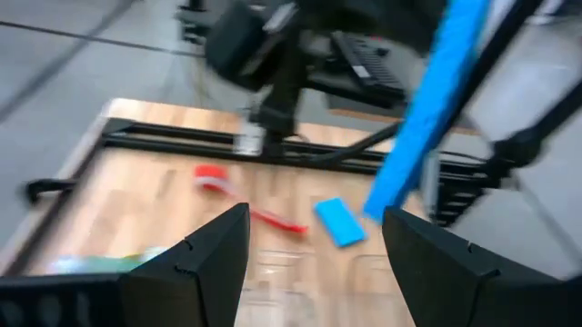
Q: how much the gripper must go left-right, up-down and front-back for touching the sponge at (427, 109)? Tell me briefly.
A: It's 4.6 centimeters right, 3.6 centimeters up and 2.7 centimeters forward.
